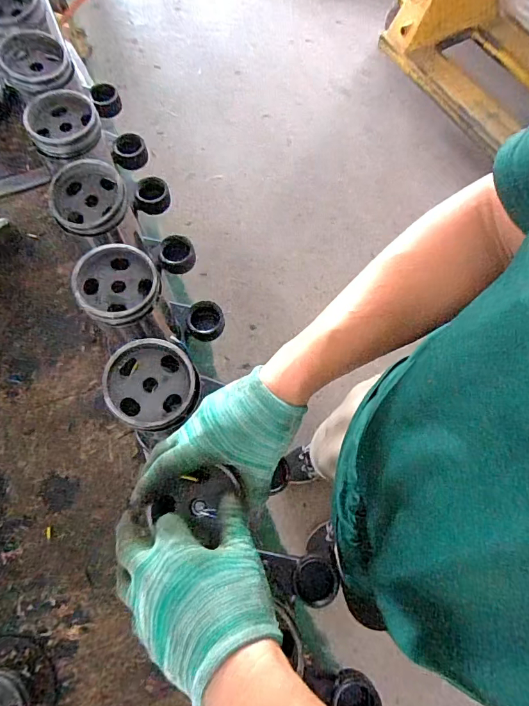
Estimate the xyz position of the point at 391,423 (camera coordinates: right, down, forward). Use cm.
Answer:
(10.5, 5.8, 34.1)

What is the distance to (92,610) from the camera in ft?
1.70

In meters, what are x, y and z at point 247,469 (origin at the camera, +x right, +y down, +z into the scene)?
(-0.015, 0.105, 0.372)

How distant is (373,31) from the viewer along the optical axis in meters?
1.87

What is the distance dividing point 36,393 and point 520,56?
211.2 centimetres

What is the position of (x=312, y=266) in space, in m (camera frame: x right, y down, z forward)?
(0.179, -0.325, 1.546)

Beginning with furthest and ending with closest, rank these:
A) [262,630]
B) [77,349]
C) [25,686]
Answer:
[77,349] > [25,686] > [262,630]

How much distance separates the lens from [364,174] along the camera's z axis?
165.6 cm

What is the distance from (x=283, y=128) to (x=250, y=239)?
53.0 cm

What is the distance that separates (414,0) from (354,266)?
1.05 metres

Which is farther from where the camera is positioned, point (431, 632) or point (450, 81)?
point (450, 81)

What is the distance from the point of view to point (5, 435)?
58.4 cm

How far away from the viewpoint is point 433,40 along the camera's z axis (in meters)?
1.65

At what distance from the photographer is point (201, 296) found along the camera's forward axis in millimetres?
1461

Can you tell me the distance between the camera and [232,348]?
1441 millimetres

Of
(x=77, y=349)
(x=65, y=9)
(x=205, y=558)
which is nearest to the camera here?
(x=205, y=558)

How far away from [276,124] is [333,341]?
5.391ft

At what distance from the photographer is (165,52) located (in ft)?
5.87

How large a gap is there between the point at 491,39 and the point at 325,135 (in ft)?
2.58

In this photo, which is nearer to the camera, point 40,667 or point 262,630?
point 262,630

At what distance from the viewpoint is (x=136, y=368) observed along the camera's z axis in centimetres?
43.5

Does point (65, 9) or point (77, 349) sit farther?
point (65, 9)

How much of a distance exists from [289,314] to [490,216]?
115.7cm
